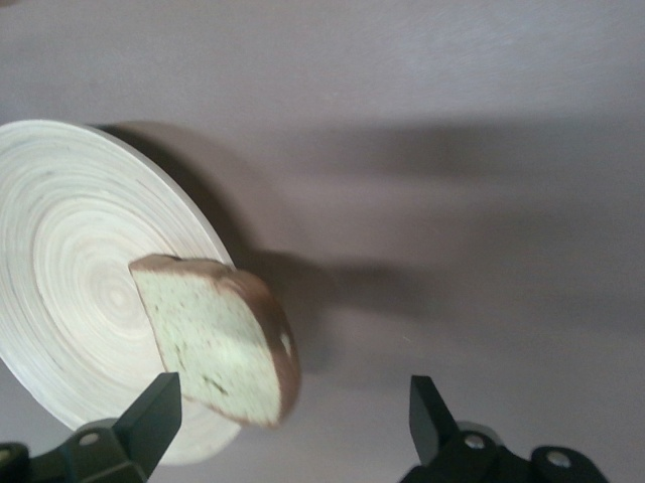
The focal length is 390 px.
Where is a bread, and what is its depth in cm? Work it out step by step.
Position in the image: (220, 327)
Edges: (195, 260), (254, 424)
Span in the image = sqrt((254 - 195)^2 + (424 - 260)^2) = 174 px
Real span ≈ 11.3 cm
Depth = focal length * real span / span in the image = 390 * 11.3 / 174 = 25.3 cm
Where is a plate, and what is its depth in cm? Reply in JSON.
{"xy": [88, 205], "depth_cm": 30.7}
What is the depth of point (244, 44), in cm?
24.1
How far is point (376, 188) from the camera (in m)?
0.245
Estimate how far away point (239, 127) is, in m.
0.261
